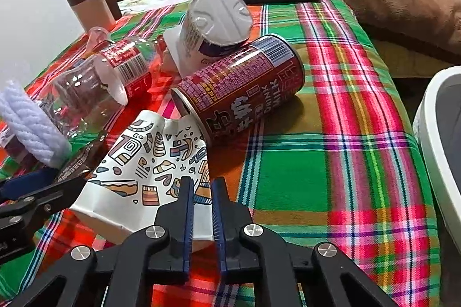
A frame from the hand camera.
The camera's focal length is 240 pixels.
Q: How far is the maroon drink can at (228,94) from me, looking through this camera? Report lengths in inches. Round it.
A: Close to 6 inches.
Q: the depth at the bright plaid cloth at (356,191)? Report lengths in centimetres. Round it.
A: 11 centimetres from the camera.
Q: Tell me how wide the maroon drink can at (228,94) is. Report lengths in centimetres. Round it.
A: 5 centimetres
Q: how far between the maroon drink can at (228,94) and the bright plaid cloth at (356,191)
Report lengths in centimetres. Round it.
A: Roughly 10 centimetres.
